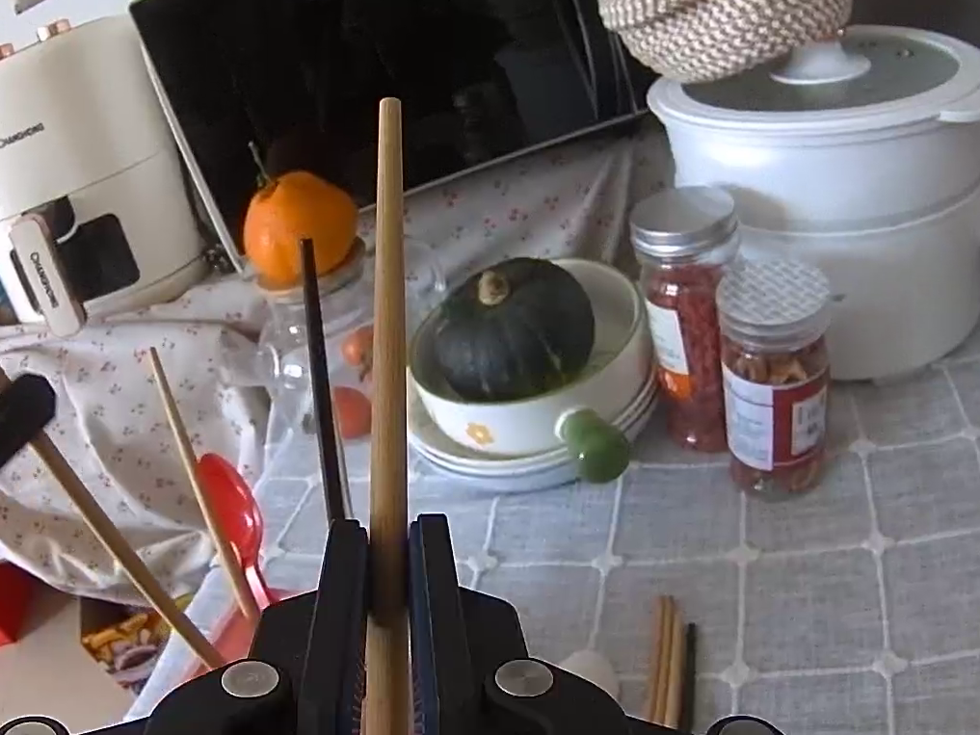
Query: 20 cm of clearance, enough for the green squash? Answer in JSON.
Result: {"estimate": true}
Query: In the actual world, the green squash located at (512,333) is how far from the white cooker located at (849,150) (cm)? Answer in JSON.
Result: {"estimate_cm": 21.2}
Query: I'm trying to figure out if the green squash or the white cooker located at (849,150) is closer to the camera. Which? Answer in JSON.
Result: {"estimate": "white cooker"}
Query: i need the depth for the red spoon
[cm] Answer in JSON.
Result: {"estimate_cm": 27.9}
